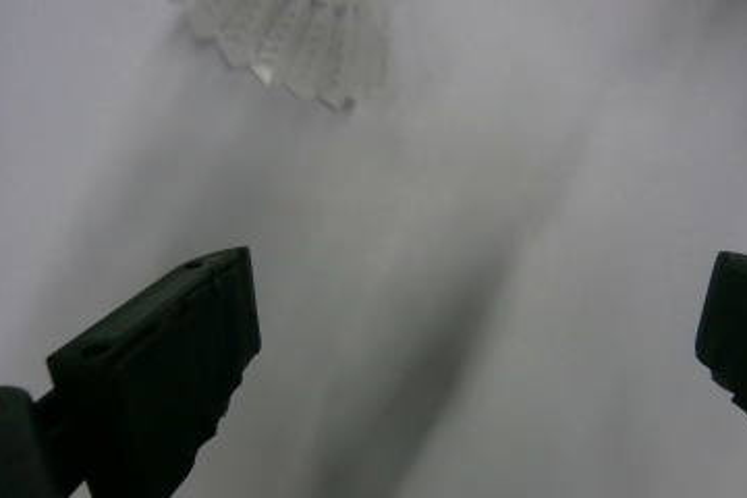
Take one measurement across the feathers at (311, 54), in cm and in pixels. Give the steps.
Actual span ≈ 5.5 cm
Edge pixels: (223, 54), (386, 54)
Span in the image = 386 − 223 = 163 px
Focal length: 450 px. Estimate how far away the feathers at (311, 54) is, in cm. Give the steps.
Distance from the camera = focal length × actual span ÷ span in the image = 450 × 5.5 ÷ 163 = 15.2 cm
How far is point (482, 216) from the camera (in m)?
0.16
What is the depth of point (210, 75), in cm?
14.9
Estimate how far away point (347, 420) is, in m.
0.16
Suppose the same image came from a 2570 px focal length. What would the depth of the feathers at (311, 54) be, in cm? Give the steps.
Distance from the camera = focal length × actual span ÷ span in the image = 2570 × 5.5 ÷ 163 = 86.7 cm
